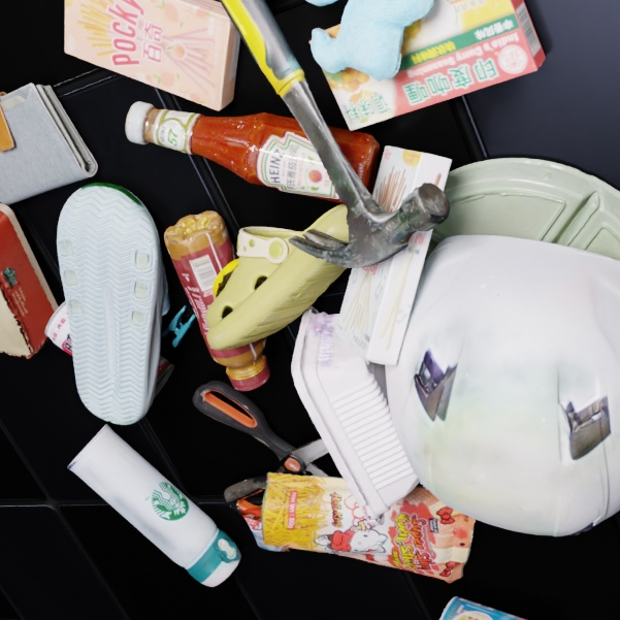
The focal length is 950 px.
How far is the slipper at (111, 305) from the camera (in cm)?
93.8
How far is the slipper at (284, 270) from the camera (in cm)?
81.4
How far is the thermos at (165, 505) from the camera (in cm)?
110.7
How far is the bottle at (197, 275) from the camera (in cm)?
89.0
